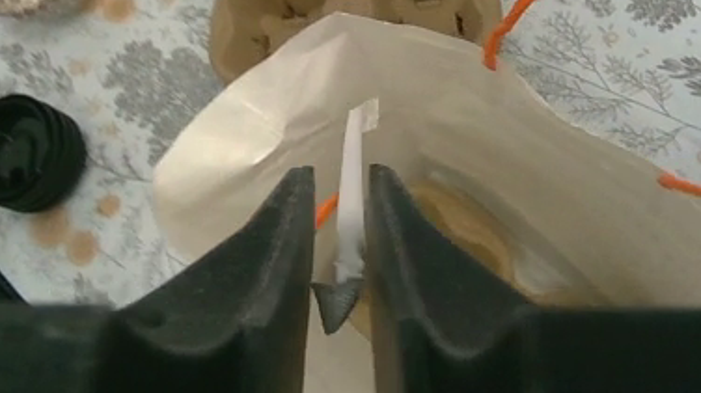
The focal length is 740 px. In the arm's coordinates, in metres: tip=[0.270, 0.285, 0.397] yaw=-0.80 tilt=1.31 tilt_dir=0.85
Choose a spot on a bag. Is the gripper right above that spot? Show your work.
Bag: pixel (584, 211)
Spot straight below the gripper: (504, 346)
Offset right in the picture ≈ 0.055 m
Offset up in the picture ≈ 0.045 m
Picture right, in the arm's axes = (cos(yaw), sin(yaw)) = (cos(-0.80), sin(-0.80)) = (0.697, -0.717)
Picture up, in the arm's axes = (-sin(yaw), cos(yaw)) = (0.717, 0.697)
Move = offset right × picture right + offset up × picture up = 0.055 × (0.697, -0.717) + 0.045 × (0.717, 0.697) = (0.071, -0.008) m
New position = tip + move = (0.270, 0.285) + (0.071, -0.008) = (0.341, 0.277) m
Length of the move = √(0.071² + (-0.008)²) = 0.071 m
Lined up (within 0.02 m)? 0.071 ≥ 0.02, so no
